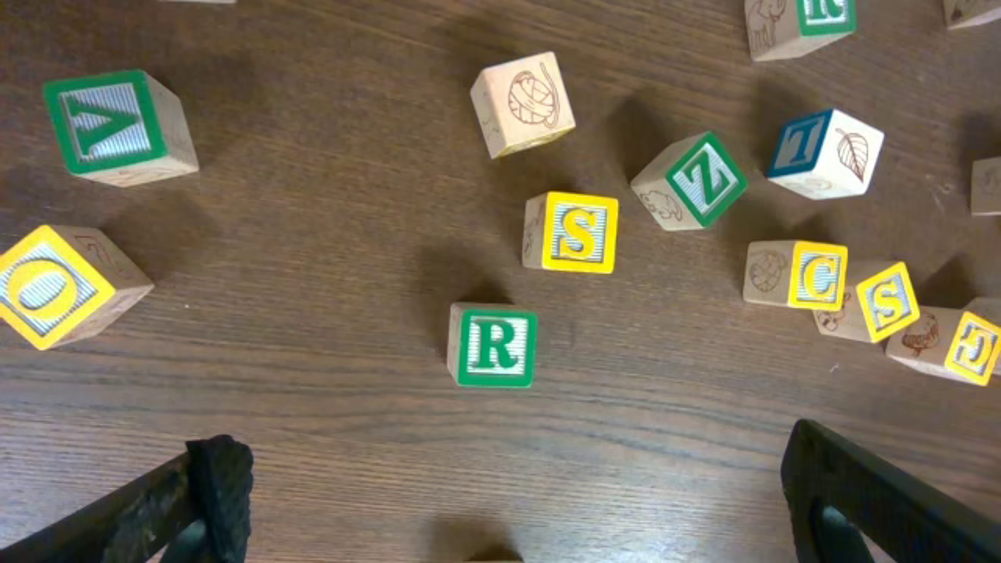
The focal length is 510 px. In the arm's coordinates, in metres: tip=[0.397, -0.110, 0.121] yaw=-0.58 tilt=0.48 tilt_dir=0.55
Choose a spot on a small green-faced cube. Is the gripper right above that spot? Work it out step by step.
Small green-faced cube: pixel (491, 329)
Where the gripper would land: (434, 352)
Error right in the image ≈ 0.020 m
Error up in the image ≈ 0.014 m
Image right, in the arm's axes = (cos(yaw), sin(yaw)) = (cos(-0.58), sin(-0.58)) = (0.836, -0.548)
Image up, in the arm's axes = (-sin(yaw), cos(yaw)) = (0.548, 0.836)
Move = error right × image right + error up × image up = 0.020 × (0.836, -0.548) + 0.014 × (0.548, 0.836) = (0.024, 0.001) m
New position = tip + move = (0.397, -0.110) + (0.024, 0.001) = (0.421, -0.109) m
Distance to move = √(0.024² + 0.001²) = 0.024 m
Lined up (within 0.02 m)? 0.024 ≥ 0.02, so no
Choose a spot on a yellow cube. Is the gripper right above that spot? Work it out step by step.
Yellow cube: pixel (571, 219)
Where the gripper would land: (434, 352)
Error right in the image ≈ 0.051 m
Error up in the image ≈ 0.056 m
Image right, in the arm's axes = (cos(yaw), sin(yaw)) = (cos(-0.58), sin(-0.58)) = (0.836, -0.548)
Image up, in the arm's axes = (-sin(yaw), cos(yaw)) = (0.548, 0.836)
Move = error right × image right + error up × image up = 0.051 × (0.836, -0.548) + 0.056 × (0.548, 0.836) = (0.073, 0.019) m
New position = tip + move = (0.397, -0.110) + (0.073, 0.019) = (0.470, -0.091) m
Distance to move = √(0.073² + 0.019²) = 0.075 m
Lined up (within 0.02 m)? 0.075 ≥ 0.02, so no
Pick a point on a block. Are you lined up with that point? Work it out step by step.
Block: pixel (116, 114)
Where the gripper would land: (434, 352)
Error right in the image ≈ -0.108 m
Error up in the image ≈ 0.087 m
Image right, in the arm's axes = (cos(yaw), sin(yaw)) = (cos(-0.58), sin(-0.58)) = (0.836, -0.548)
Image up, in the arm's axes = (-sin(yaw), cos(yaw)) = (0.548, 0.836)
Move = error right × image right + error up × image up = -0.108 × (0.836, -0.548) + 0.087 × (0.548, 0.836) = (-0.043, 0.132) m
New position = tip + move = (0.397, -0.110) + (-0.043, 0.132) = (0.354, 0.022) m
Distance to move = √((-0.043)² + 0.132²) = 0.139 m
Lined up (within 0.02 m)? 0.139 ≥ 0.02, so no
